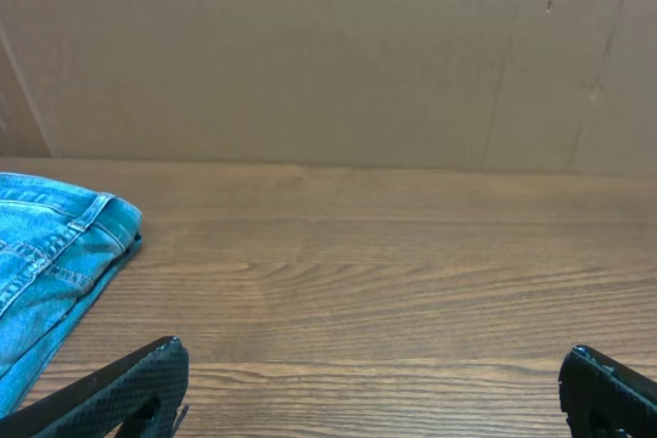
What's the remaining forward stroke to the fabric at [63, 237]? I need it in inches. 8.1 inches.
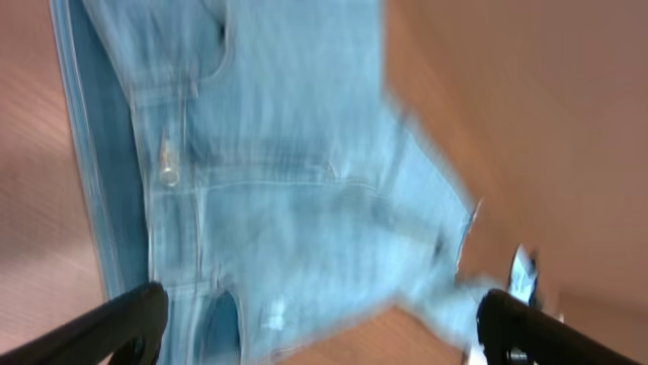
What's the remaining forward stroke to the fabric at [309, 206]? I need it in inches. 10.0 inches.
